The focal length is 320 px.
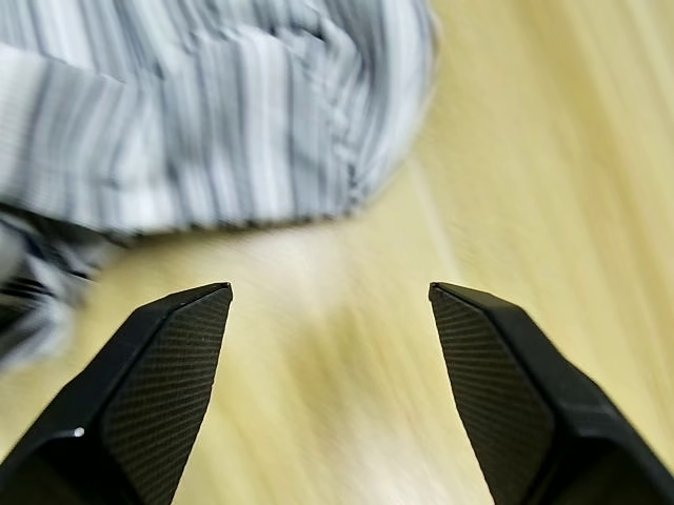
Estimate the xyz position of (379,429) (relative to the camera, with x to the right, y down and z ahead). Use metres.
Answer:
(0.018, 0.066, 0.133)

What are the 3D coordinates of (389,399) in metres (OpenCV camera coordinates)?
(0.023, 0.054, 0.135)

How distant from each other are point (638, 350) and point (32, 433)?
0.799 feet

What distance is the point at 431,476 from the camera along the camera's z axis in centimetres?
13.4

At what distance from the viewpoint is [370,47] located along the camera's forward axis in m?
0.136

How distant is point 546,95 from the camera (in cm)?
17.2

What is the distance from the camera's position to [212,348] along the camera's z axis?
92mm

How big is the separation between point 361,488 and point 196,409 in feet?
0.280

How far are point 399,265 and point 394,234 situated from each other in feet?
0.047

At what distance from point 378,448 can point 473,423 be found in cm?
6.8

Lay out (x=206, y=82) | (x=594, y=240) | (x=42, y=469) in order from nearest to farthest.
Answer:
(x=42, y=469) → (x=206, y=82) → (x=594, y=240)

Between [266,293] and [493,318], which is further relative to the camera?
[266,293]

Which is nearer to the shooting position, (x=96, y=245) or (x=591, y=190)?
(x=96, y=245)

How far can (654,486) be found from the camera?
0.132 feet

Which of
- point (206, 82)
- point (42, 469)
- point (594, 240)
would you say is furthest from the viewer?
point (594, 240)

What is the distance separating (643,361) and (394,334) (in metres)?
0.146

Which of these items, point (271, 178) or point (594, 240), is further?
point (594, 240)

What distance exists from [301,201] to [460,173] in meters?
0.079

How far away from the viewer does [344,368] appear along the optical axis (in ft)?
0.439

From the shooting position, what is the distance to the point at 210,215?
0.123 metres

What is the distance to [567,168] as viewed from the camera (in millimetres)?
170

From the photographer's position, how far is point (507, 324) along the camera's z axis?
64 millimetres

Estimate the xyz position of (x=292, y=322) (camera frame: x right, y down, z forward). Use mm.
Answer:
(-18, 21, 131)
